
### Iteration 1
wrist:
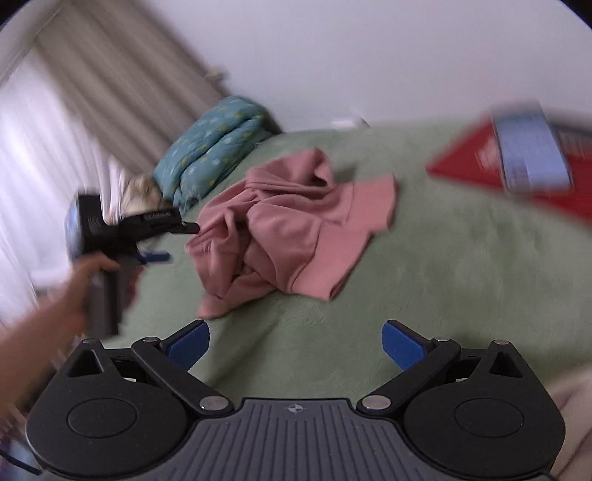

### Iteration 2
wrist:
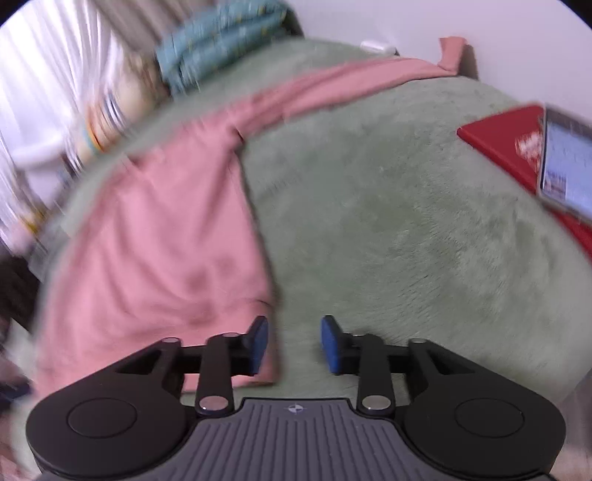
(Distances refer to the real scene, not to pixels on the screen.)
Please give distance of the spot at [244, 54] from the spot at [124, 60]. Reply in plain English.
My estimate is 84 centimetres.

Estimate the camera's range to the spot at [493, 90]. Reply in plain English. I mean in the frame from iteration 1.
The camera is 31 centimetres from the spot at [493, 90].

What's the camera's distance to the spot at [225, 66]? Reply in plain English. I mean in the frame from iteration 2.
Around 100 centimetres.

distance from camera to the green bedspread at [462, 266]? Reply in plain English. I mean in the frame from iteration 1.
About 21 centimetres from the camera.

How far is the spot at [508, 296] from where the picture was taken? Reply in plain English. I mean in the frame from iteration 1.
17 centimetres or so.

